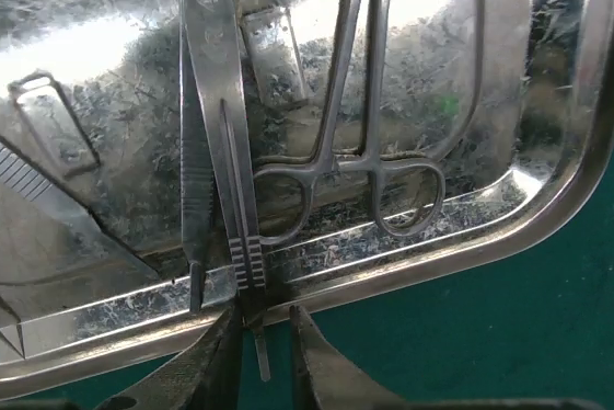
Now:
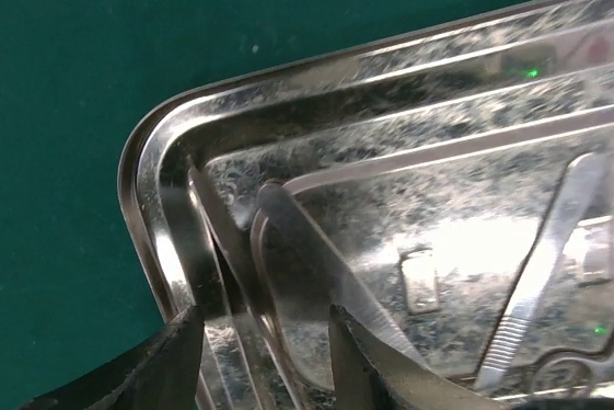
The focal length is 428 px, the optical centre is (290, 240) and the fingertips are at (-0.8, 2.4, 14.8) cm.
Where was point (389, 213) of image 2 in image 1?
out of view
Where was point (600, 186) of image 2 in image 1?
out of view
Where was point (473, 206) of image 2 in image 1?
[83, 0]
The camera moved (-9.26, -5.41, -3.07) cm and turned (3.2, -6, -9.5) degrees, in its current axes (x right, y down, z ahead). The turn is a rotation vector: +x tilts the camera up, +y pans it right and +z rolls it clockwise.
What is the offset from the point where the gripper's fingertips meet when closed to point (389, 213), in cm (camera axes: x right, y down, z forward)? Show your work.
Match in image 1: out of view, so can't triangulate
Estimated depth ≈ 14.8 cm
Right of the camera = (x - centre x) × depth / focal length = (389 - 290) × 14.8 / 428 = 3.4 cm
Down from the camera = (y - centre y) × depth / focal length = (213 - 240) × 14.8 / 428 = -0.9 cm
From the fingertips = (right, down, depth) - fingertips = (3.4, -0.9, 14.8) - (-0.8, 2.4, 14.8) = (4.2, -3.3, 0.0) cm
Between the fingers? no
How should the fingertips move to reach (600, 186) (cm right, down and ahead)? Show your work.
Match in image 1: out of view, so can't triangulate
Estimated depth ≈ 13.8 cm
Right of the camera = (x - centre x) × depth / focal length = (600 - 290) × 13.8 / 428 = 10.0 cm
Down from the camera = (y - centre y) × depth / focal length = (186 - 240) × 13.8 / 428 = -1.7 cm
From the fingertips = (right, down, depth) - fingertips = (10.0, -1.7, 13.8) - (-0.8, 2.4, 14.8) = (10.8, -4.1, -1.0) cm
Between the fingers? no
